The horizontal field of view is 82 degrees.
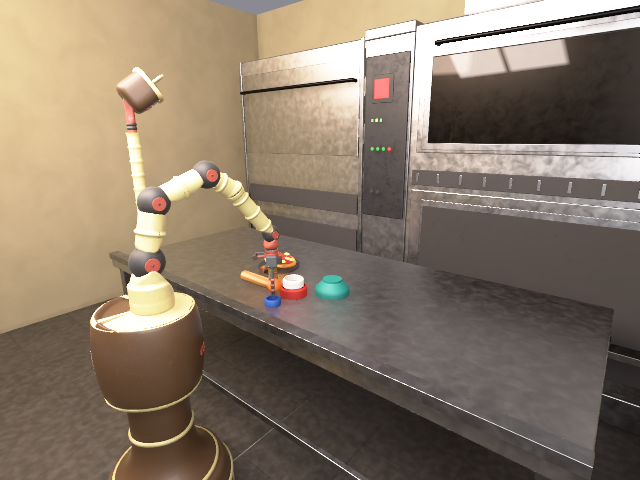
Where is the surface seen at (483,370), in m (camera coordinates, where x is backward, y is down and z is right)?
(-1.299, 0.456, 0.572)

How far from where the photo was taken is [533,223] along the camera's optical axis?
205.5cm

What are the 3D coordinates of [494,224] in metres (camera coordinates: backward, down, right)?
(-2.187, -0.091, 1.028)

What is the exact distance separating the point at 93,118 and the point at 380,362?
3450mm

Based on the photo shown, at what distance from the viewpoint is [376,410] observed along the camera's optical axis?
2205mm

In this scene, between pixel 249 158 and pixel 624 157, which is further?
pixel 249 158

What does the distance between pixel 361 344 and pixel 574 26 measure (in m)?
1.81

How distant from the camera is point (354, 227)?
2.97m

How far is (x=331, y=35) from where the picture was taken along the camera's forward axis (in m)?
3.94

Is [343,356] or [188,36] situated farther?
[188,36]

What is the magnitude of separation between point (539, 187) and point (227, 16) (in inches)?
153.57

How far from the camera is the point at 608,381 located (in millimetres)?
1999

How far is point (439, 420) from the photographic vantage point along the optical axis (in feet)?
3.70

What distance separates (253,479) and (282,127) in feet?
8.41

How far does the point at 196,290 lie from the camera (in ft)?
6.23

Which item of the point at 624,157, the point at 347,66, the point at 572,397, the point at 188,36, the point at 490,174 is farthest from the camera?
the point at 188,36

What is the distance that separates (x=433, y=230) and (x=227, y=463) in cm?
175.6

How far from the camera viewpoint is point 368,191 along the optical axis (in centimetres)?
272.2

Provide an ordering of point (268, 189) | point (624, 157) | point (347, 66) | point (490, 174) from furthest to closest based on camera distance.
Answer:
1. point (268, 189)
2. point (347, 66)
3. point (490, 174)
4. point (624, 157)

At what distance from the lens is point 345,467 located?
1.53 meters

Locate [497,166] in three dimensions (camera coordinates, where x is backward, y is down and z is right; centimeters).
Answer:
(-215.0, -42.6, 102.8)

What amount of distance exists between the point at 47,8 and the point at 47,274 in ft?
7.25

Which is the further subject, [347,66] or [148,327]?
[347,66]
